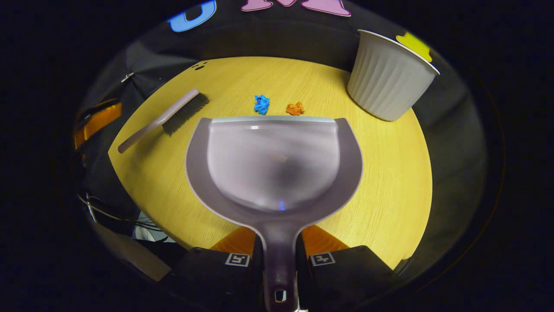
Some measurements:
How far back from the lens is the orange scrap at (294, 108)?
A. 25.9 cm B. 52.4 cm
A
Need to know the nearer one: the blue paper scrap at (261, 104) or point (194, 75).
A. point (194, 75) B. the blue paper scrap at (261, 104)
B
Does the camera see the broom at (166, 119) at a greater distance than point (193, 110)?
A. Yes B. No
B
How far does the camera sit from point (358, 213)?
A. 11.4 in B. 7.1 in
B
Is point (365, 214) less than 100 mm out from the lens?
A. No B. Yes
A
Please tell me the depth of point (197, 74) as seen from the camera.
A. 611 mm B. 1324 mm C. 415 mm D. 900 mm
C
